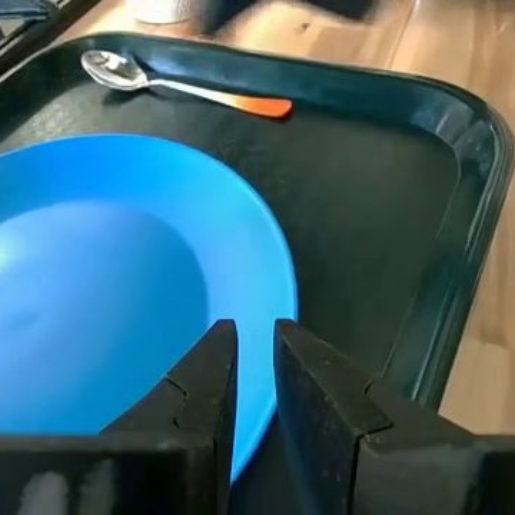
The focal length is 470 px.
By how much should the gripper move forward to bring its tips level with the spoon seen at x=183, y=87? That'd be 280 mm.
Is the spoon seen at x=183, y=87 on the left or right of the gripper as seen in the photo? It's left for the spoon seen at x=183, y=87.
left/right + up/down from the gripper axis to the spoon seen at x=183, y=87 Go 36 mm left and 59 mm up.
